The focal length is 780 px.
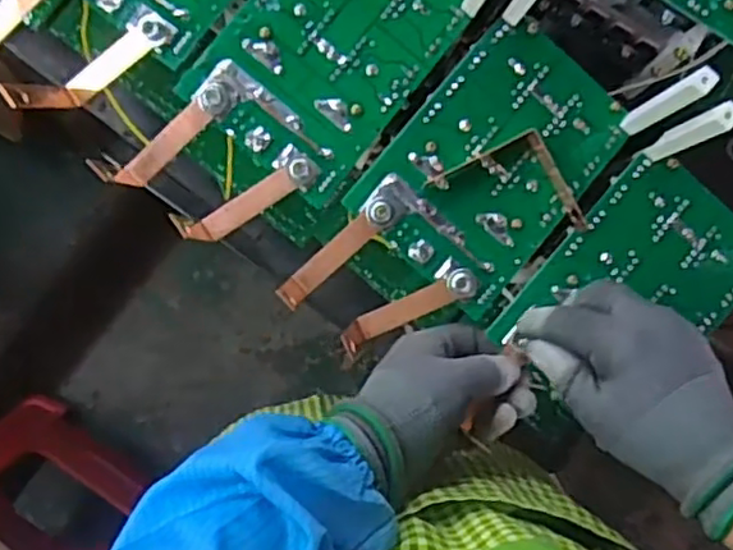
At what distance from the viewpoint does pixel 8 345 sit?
124.7cm

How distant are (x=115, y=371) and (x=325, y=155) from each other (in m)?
0.911

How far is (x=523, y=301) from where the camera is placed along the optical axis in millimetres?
492

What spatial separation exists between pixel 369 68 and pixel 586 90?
13.8 centimetres

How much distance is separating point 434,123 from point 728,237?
20.1cm

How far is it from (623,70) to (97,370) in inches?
37.95

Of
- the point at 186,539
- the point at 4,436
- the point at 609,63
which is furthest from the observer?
the point at 4,436

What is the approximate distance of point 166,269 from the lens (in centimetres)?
127.3

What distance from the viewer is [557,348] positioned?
0.447m

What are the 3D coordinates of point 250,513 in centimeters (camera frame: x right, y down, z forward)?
(-5.5, 11.4, 36.1)

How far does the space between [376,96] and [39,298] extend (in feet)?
3.051

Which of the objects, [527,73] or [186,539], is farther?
[527,73]

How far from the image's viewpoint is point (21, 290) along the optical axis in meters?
1.231

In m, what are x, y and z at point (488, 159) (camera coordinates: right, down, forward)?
(0.075, -0.071, 0.490)

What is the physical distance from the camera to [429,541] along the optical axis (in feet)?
1.318

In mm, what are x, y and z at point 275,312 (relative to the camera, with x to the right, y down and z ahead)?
(-153, 65, 1306)

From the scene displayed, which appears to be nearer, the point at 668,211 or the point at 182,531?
the point at 182,531

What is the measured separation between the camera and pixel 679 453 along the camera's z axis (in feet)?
1.295

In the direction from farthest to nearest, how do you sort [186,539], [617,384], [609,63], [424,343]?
1. [609,63]
2. [424,343]
3. [617,384]
4. [186,539]

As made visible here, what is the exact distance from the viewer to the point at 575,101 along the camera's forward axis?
498 millimetres

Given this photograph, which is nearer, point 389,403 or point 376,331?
point 389,403

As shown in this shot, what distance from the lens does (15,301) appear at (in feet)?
4.035

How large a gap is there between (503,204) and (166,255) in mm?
878
